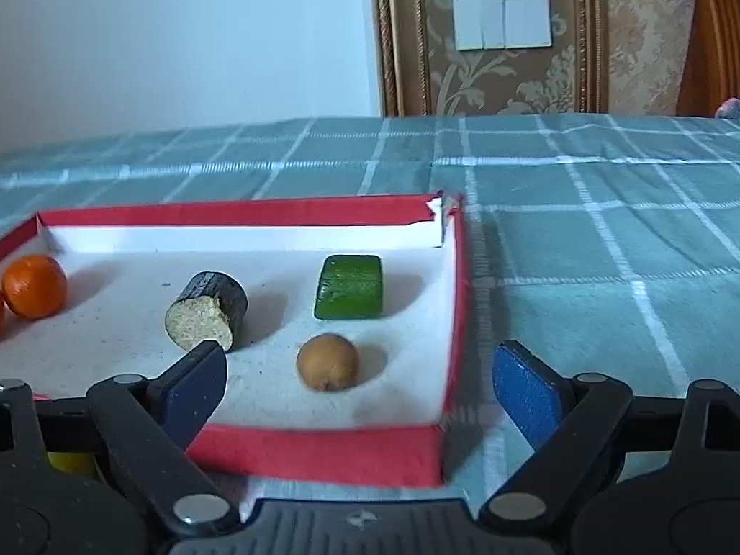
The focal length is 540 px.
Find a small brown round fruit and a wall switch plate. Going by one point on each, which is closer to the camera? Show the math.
Small brown round fruit: pixel (327, 360), depth ≈ 21.7 cm
Wall switch plate: pixel (528, 12), depth ≈ 82.6 cm
Comparison: 21.7 < 82.6
Closer to the camera: small brown round fruit
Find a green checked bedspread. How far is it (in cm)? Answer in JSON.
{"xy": [635, 250], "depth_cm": 31.3}
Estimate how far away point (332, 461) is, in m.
0.172
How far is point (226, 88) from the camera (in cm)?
90.1
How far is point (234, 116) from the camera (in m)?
0.921
